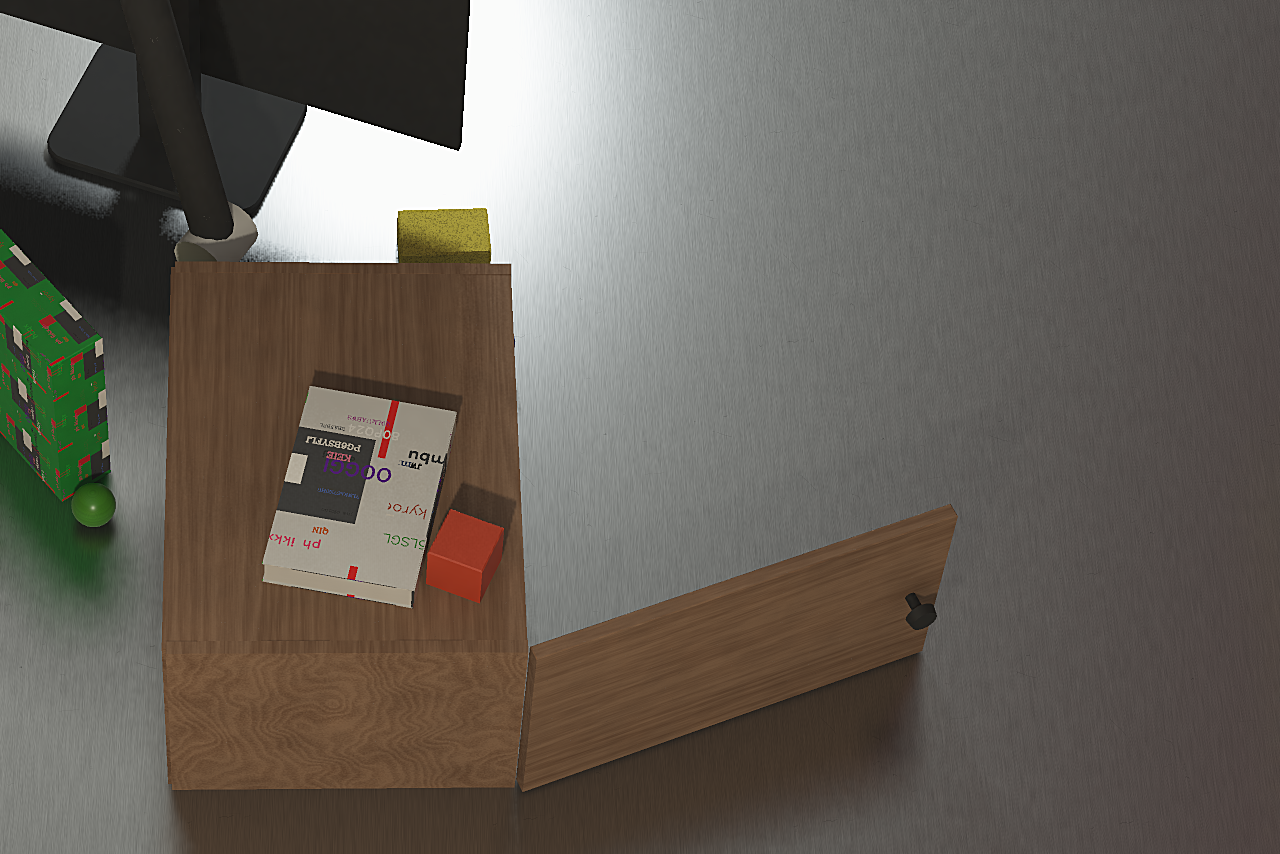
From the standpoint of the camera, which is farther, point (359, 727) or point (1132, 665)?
point (1132, 665)

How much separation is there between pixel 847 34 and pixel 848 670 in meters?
0.77

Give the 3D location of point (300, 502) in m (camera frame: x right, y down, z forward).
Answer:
(-0.282, 0.063, 3.039)

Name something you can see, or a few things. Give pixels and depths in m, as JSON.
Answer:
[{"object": "sponge", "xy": [443, 236], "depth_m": 3.482}, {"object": "ball", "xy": [93, 504], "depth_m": 3.272}]

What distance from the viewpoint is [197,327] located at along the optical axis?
3170 millimetres

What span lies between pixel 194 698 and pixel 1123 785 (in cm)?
82.5

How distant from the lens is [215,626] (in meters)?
2.99

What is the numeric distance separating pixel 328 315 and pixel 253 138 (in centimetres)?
43.6

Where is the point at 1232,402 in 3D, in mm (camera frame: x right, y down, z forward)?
(565, -23, 3489)

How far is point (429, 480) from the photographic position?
3062 mm

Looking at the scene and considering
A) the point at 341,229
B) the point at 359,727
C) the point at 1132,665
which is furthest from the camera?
the point at 341,229

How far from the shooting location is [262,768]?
3.13 m

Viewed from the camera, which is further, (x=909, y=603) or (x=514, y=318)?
(x=514, y=318)

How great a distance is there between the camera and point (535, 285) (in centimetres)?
350.4

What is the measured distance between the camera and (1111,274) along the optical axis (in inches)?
140.52

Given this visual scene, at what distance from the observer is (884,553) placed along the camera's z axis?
311.4cm

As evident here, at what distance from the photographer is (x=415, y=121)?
11.328ft

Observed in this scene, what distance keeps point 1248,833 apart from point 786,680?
426 millimetres
